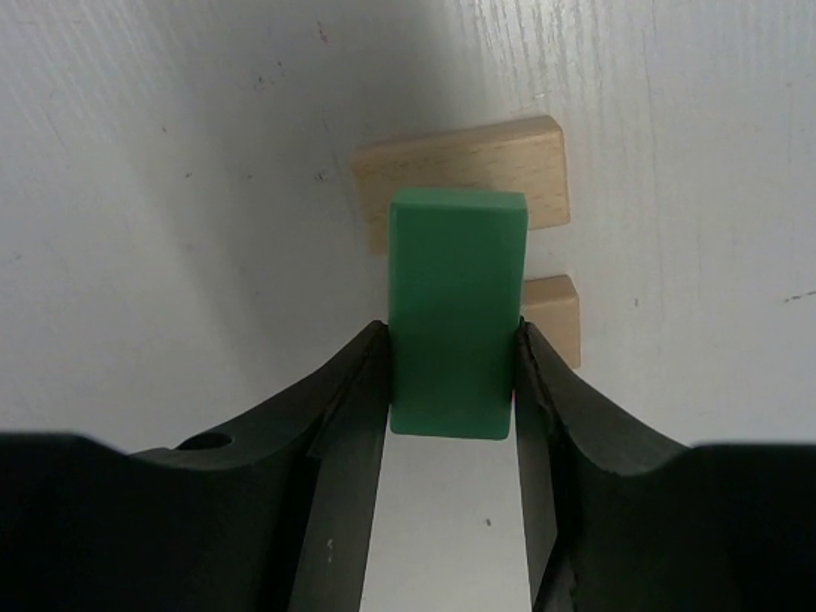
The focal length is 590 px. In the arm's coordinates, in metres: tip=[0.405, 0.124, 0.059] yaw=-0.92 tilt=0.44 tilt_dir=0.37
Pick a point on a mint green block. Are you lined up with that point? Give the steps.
Mint green block: at (454, 307)
Spot straight below the gripper: (452, 328)
Gap right in the picture ≈ 0.000 m
Gap up in the picture ≈ 0.013 m
Picture right, in the arm's axes = (cos(yaw), sin(yaw)) = (cos(-0.92), sin(-0.92)) = (0.606, -0.796)
Picture up, in the arm's axes = (-sin(yaw), cos(yaw)) = (0.796, 0.606)
Move = gap right × picture right + gap up × picture up = 0.000 × (0.606, -0.796) + 0.013 × (0.796, 0.606) = (0.010, 0.008) m
New position = tip + move = (0.405, 0.124) + (0.010, 0.008) = (0.415, 0.132) m
Distance to move = √(0.010² + 0.008²) = 0.013 m
Lined up (within 0.02 m)? 0.013 < 0.02, so yes
